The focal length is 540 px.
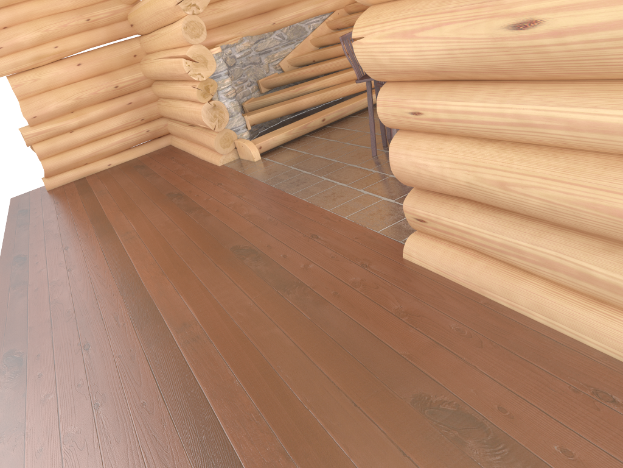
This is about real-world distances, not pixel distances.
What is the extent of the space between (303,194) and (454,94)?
2.91 meters

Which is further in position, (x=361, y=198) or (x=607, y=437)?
(x=361, y=198)

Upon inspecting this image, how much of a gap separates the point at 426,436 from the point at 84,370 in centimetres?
239

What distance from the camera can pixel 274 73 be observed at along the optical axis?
356 inches

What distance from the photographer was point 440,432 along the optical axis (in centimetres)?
230

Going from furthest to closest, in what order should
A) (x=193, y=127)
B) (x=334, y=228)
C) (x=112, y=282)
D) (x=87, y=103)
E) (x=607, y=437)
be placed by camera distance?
(x=87, y=103) > (x=193, y=127) > (x=112, y=282) > (x=334, y=228) > (x=607, y=437)

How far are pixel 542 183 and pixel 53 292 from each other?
439cm

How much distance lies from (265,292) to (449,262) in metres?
1.32

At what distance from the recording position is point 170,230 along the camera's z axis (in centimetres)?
572

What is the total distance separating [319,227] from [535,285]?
218 centimetres

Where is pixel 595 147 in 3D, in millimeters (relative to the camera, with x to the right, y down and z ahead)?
(1148, -350, 2177)

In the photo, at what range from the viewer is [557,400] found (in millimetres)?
2283

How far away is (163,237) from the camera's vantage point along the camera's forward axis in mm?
5560

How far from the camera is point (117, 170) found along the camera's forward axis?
31.1 ft

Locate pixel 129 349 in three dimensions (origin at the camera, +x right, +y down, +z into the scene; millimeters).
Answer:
(-1245, 788, 3686)

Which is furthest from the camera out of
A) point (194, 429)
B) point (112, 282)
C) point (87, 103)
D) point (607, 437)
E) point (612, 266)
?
point (87, 103)

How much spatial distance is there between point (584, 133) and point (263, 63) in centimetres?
741

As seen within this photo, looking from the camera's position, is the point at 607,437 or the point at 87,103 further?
the point at 87,103

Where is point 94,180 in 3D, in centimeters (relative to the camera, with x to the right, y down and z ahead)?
(-372, -92, 926)

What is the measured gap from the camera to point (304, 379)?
2.87 metres

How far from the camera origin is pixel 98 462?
2735 millimetres

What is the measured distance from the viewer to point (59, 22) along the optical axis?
351 inches

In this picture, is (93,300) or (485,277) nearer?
(485,277)
